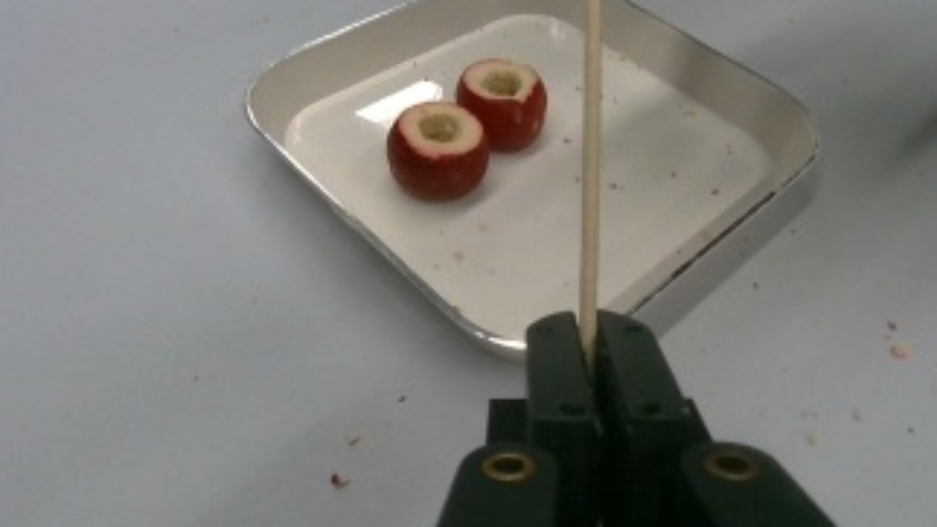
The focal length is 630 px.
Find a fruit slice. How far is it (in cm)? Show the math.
Pixel: (501, 94)
Endpoints: (501, 59), (501, 149)
Span in the image = 149 - 59 = 90 px
Real span ~ 3.1 cm
Depth = focal length * real span / span in the image = 630 * 3.1 / 90 = 21.7 cm
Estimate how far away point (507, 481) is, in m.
0.07
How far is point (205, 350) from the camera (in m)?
0.17
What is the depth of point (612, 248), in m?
0.20
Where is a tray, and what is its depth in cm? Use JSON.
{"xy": [708, 147], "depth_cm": 22.5}
